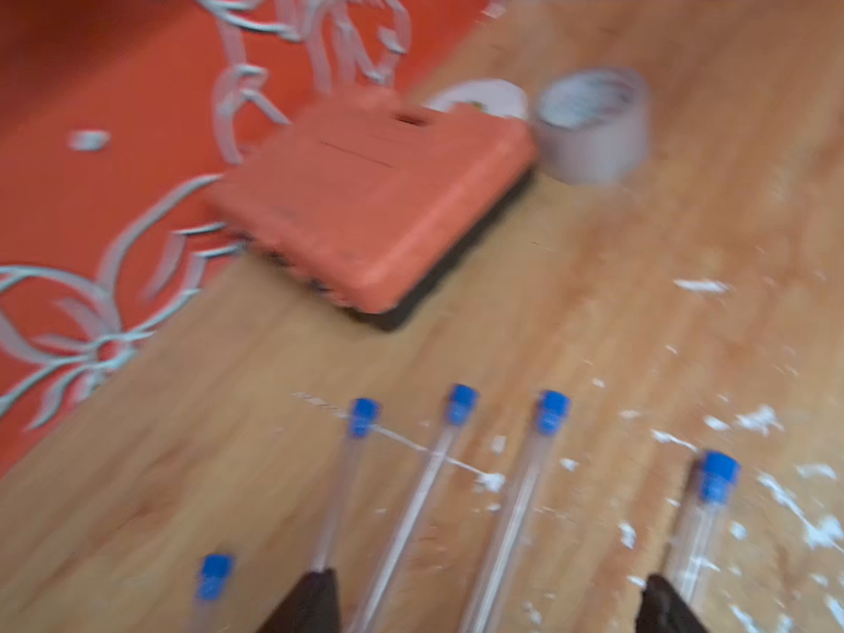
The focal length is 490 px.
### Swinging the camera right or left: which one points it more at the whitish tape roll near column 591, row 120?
right

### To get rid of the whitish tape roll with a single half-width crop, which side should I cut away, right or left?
right

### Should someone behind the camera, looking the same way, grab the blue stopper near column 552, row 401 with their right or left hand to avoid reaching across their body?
right

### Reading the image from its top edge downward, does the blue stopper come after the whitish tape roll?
yes

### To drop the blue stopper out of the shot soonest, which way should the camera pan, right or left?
left

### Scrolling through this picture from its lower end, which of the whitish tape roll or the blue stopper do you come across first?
the blue stopper

